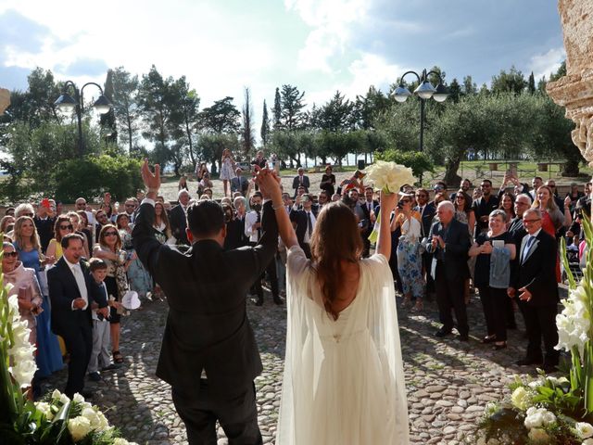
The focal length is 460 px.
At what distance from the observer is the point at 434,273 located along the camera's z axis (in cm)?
711

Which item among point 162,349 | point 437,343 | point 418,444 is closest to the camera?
point 162,349

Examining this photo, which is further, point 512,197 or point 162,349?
point 512,197

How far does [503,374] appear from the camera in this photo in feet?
18.2

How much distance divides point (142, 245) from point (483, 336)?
18.6 ft

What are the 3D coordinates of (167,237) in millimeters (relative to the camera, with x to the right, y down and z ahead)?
(-2570, 304, 9188)

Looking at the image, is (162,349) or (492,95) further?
(492,95)

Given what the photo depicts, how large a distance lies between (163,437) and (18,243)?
352 centimetres

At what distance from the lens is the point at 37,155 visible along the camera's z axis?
84.9 feet

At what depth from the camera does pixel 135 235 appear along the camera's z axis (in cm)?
293

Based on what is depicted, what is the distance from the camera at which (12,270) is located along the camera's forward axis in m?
5.07

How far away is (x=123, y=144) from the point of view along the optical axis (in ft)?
191

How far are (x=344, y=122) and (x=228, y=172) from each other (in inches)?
1875

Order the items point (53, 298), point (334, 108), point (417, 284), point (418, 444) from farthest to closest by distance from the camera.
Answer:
point (334, 108), point (417, 284), point (53, 298), point (418, 444)

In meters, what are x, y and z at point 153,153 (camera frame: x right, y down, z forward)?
(-16.43, -7.92, 53.03)

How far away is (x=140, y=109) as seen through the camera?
57500mm

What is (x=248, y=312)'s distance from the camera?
8.48m

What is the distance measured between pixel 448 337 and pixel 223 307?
5.12m

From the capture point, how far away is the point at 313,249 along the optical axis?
8.96 feet

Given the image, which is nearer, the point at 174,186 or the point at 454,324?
the point at 454,324

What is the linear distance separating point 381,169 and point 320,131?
48744 mm

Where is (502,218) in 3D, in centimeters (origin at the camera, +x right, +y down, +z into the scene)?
(290, -6, 651)

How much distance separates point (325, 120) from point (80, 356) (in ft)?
210
